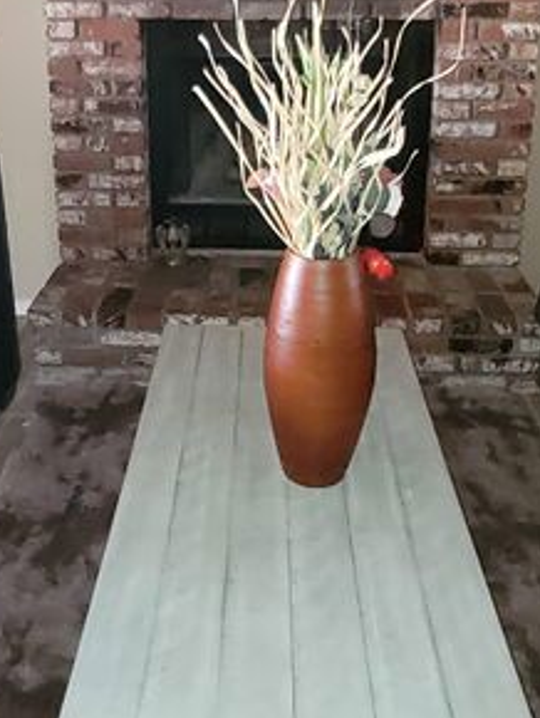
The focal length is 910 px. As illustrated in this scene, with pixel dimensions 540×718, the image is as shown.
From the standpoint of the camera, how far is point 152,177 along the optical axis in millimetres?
3276

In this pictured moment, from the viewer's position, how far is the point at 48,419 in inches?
110

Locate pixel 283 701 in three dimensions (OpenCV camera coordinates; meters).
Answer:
(0.02, 0.44, 1.30)

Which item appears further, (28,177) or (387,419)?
(28,177)

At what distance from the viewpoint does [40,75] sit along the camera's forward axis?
328cm

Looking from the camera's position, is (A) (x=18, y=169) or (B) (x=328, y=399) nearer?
(B) (x=328, y=399)

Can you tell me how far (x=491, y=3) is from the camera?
9.63ft

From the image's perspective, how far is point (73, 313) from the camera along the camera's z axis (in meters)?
2.97

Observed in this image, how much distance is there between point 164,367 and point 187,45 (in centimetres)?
148

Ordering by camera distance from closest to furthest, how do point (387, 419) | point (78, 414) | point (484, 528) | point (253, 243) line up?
1. point (387, 419)
2. point (484, 528)
3. point (78, 414)
4. point (253, 243)

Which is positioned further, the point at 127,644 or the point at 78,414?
the point at 78,414

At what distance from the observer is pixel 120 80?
310cm

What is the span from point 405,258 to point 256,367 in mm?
1362

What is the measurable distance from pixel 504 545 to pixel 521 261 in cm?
150

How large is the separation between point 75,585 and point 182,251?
1.47 meters

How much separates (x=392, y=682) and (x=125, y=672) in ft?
1.19

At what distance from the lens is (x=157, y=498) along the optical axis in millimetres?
1684

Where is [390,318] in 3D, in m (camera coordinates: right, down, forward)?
(0.38, -0.14, 2.91)

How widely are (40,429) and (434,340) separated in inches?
48.7

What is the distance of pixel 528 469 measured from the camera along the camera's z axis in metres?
2.62

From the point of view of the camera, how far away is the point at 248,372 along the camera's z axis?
2.11 metres

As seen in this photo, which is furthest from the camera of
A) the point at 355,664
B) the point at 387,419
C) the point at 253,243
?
the point at 253,243

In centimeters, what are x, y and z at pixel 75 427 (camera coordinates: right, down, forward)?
(-58, 19, 276)
